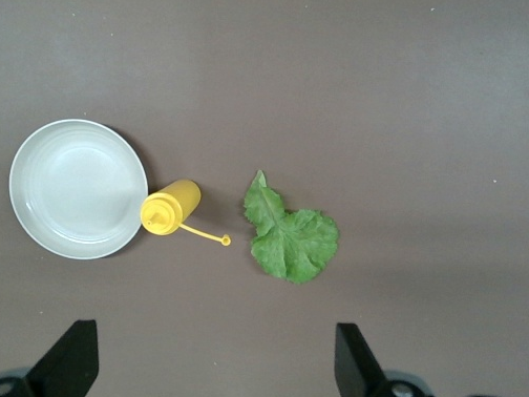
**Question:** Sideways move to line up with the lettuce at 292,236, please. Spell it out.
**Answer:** Eight centimetres to the right

